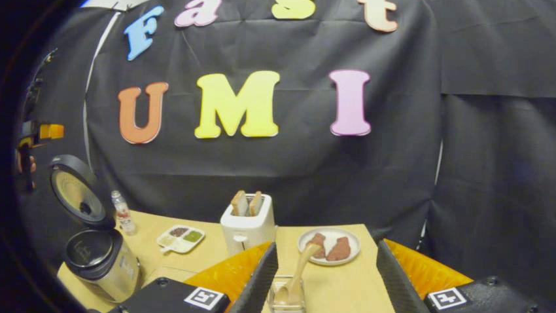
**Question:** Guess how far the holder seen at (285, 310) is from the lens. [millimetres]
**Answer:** It's roughly 318 millimetres from the lens.

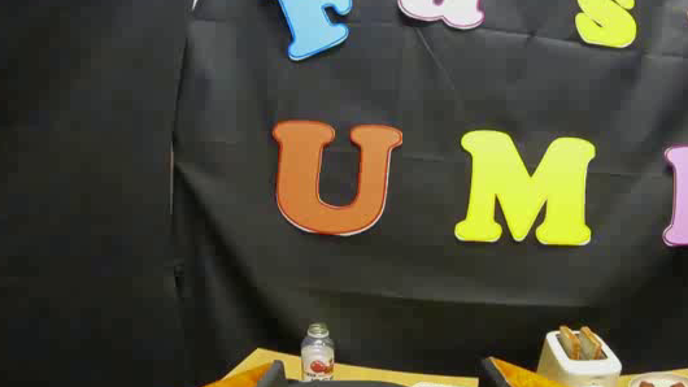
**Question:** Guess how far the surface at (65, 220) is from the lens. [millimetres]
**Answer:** It's roughly 749 millimetres from the lens.

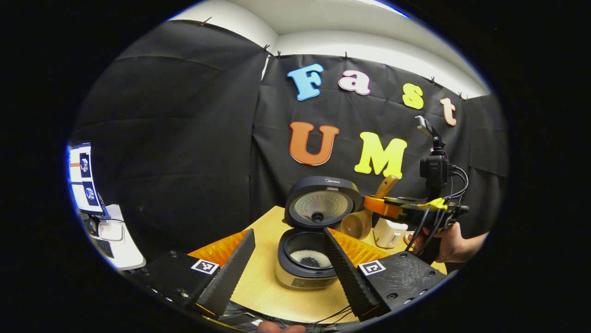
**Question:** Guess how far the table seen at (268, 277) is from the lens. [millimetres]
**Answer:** It's roughly 349 millimetres from the lens.

